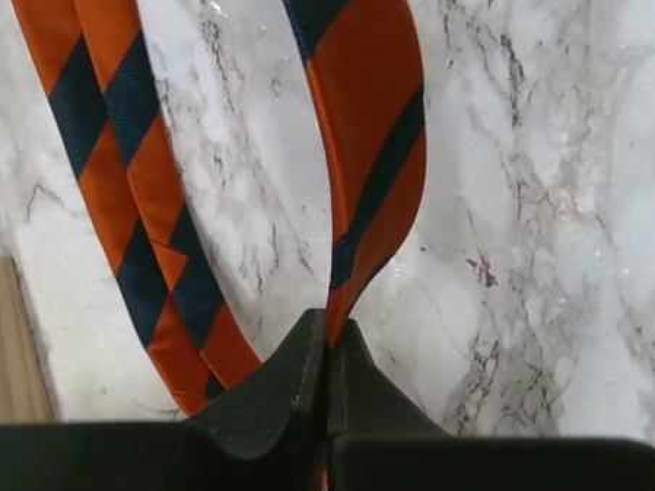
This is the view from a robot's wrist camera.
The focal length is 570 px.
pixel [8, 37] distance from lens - 214 mm
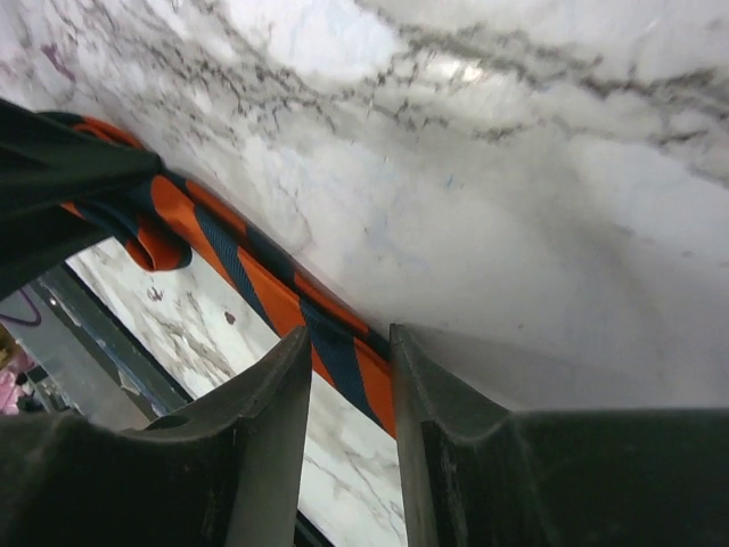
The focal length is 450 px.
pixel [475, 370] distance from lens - 138 mm
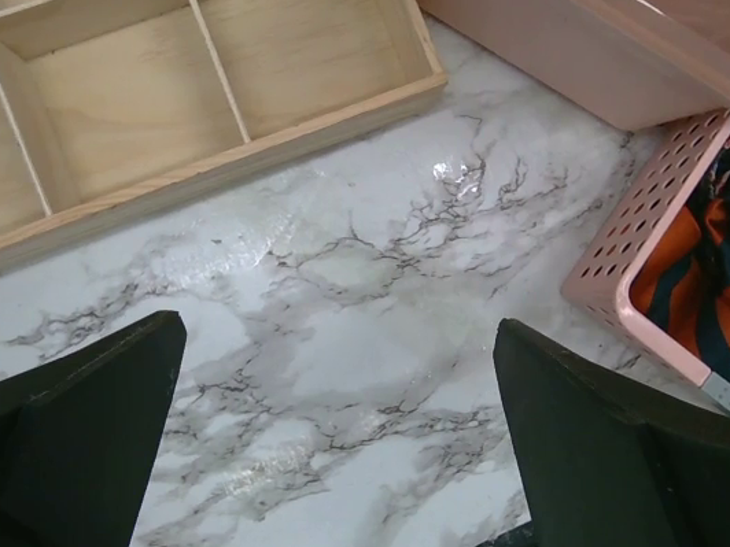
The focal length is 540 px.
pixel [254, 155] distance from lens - 289 mm
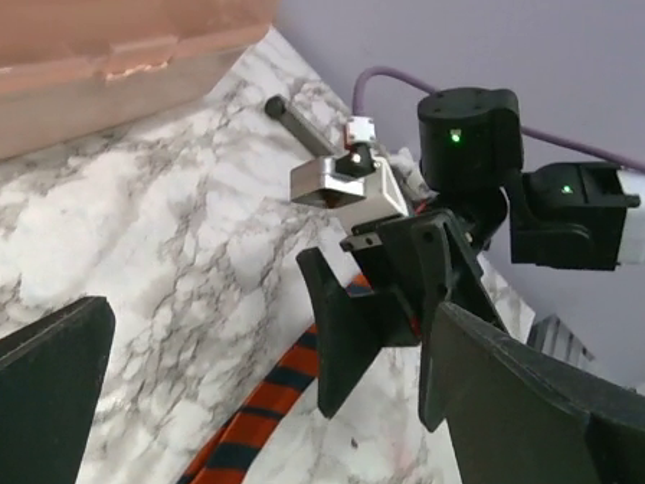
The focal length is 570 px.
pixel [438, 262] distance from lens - 340 mm
